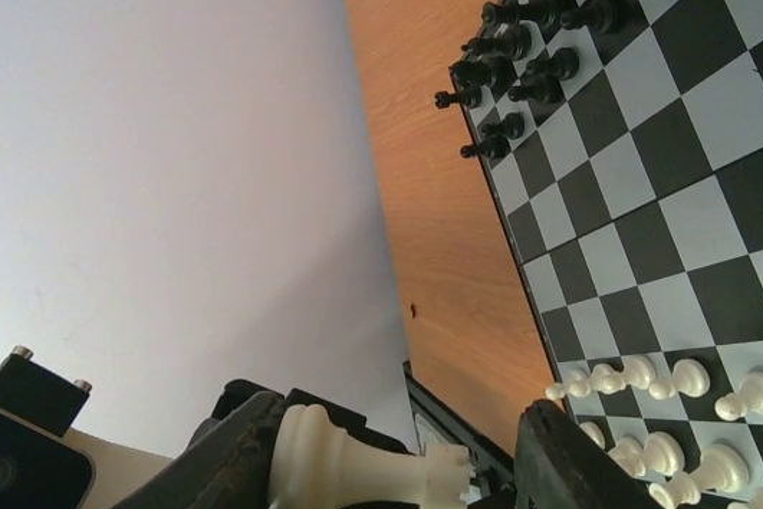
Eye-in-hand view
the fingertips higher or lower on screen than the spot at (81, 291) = Lower.
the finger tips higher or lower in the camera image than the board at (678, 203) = Lower.
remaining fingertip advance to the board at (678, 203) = 14 centimetres.
